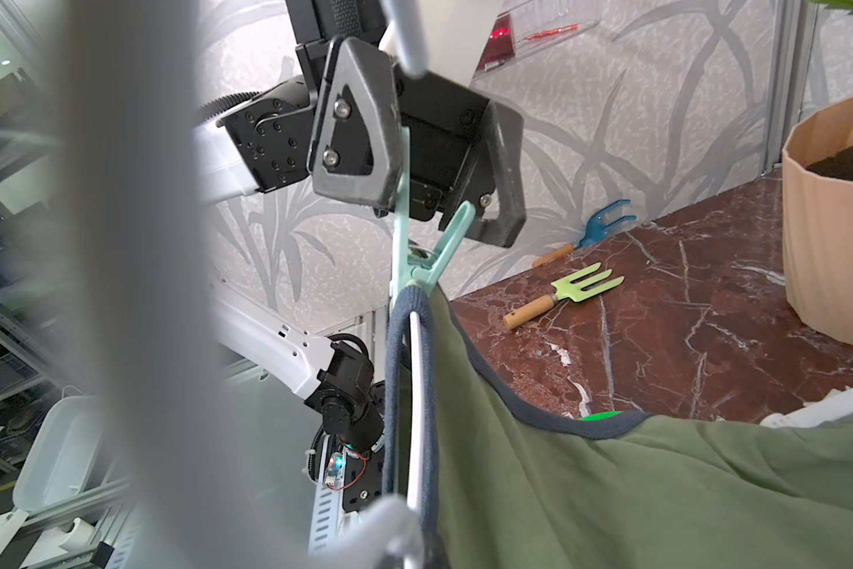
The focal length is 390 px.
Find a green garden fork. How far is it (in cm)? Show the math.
Location: (574, 287)
Opposite edges: (503, 318), (611, 272)
Apparent size = √((611 − 503)² + (318 − 272)²) = 117 px
Real size ≈ 18.9 cm
Depth = focal length × real size ÷ apparent size = 390 × 18.9 ÷ 117 = 63.0 cm
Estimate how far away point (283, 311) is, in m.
0.828
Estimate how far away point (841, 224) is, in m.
0.340
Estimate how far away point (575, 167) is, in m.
0.693
